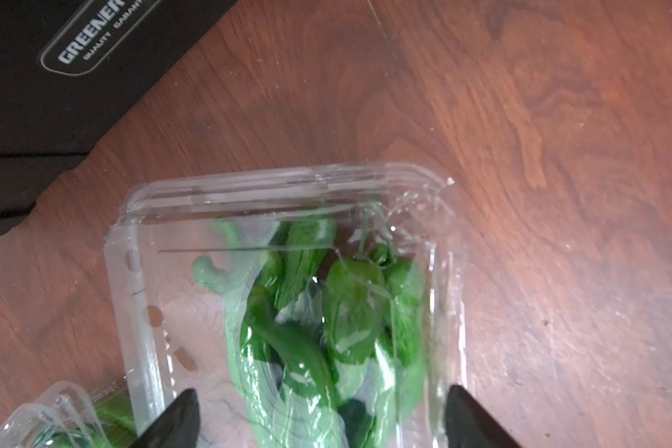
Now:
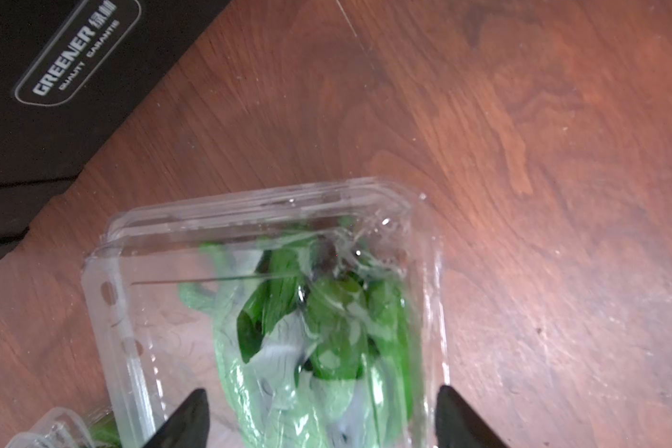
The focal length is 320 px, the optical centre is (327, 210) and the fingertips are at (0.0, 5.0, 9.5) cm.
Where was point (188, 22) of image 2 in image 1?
[213, 0]
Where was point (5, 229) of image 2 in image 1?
[13, 202]
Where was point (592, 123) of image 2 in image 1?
[608, 120]
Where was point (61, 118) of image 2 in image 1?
[82, 89]
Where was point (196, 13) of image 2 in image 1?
out of view
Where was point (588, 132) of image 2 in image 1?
[604, 129]
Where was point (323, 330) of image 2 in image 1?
[341, 310]
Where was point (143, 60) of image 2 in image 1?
[167, 36]
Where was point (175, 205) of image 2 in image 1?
[197, 179]
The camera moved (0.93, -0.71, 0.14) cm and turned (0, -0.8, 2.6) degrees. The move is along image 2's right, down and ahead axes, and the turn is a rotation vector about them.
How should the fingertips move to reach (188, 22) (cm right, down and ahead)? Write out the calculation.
Same point in image 1: (213, 0)
Lens distortion: small
With the camera's turn undone = (213, 0) rotated by (0, 0.8, -2.6) degrees = (209, 6)
Parallax in x = 209 - 188 = 21 px
Pixels from centre = 209 - 327 = -118 px
Depth = (focal length * move right - pixels from centre * move ahead) / parallax = (320 * 0.93 - (-118) * 0.14) / 21 = (297.6 - (-16.52)) / 21 = 314.12 / 21 = 15.0 cm
Right of the camera ≈ -6.5 cm
Down from the camera ≈ -8.3 cm
From the fingertips = (right, down, depth) - fingertips = (-6.5, -8.3, 15.0) - (0.0, 5.0, 9.5) = (-6.5, -13.3, 5.5) cm
Between the fingers? no
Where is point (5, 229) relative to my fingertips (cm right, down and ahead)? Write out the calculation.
Same point in image 1: (13, 202)
Lens distortion: small
With the camera's turn undone = (13, 202) rotated by (0, 0.8, -2.6) degrees = (22, 216)
Parallax in x = 22 - 5 = 17 px
Pixels from centre = 22 - 327 = -305 px
Depth = (focal length * move right - pixels from centre * move ahead) / parallax = (320 * 0.93 - (-305) * 0.14) / 17 = (297.6 - (-42.7)) / 17 = 340.3 / 17 = 20.0 cm
Right of the camera = (x - centre x) * depth / focal length = (5 - 327) * 20.0 / 320 = -20.1 cm
Down from the camera = (y - centre y) * depth / focal length = (229 - 210) * 20.0 / 320 = 1.2 cm
From the fingertips = (right, down, depth) - fingertips = (-20.1, 1.2, 20.0) - (0.0, 5.0, 9.5) = (-20.1, -3.8, 10.5) cm
Between the fingers? no
